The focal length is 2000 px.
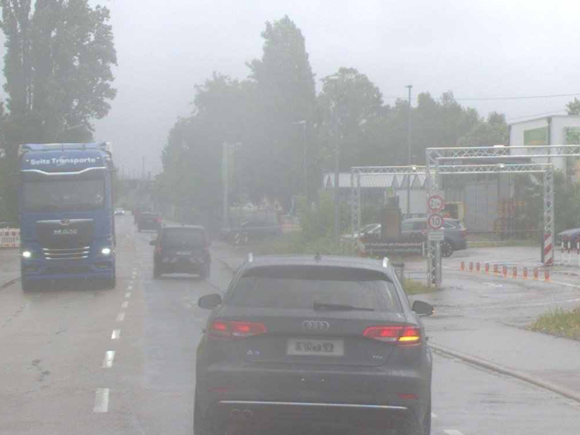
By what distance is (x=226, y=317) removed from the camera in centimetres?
1389

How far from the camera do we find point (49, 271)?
53.7 metres

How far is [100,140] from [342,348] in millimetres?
43088

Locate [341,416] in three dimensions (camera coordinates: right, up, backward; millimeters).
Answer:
(356, -1359, -13728)

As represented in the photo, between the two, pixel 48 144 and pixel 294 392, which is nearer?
pixel 294 392

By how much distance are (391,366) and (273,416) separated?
88cm

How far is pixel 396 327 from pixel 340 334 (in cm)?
39

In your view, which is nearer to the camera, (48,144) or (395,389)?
(395,389)

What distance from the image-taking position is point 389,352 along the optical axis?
540 inches

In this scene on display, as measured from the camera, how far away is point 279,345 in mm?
13749

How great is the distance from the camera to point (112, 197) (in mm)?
53789

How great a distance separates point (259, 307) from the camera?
13.7 metres

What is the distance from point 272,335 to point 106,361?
405 inches

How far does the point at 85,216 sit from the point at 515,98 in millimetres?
24550

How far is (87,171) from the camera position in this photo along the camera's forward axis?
177 ft

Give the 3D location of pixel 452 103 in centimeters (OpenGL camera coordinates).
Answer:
(252, 175, -3091)

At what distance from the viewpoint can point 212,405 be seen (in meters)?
13.8

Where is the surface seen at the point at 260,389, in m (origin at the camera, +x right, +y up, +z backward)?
(-0.21, -1.17, -13.69)

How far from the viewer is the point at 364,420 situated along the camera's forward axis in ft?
45.1

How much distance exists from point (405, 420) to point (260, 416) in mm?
997
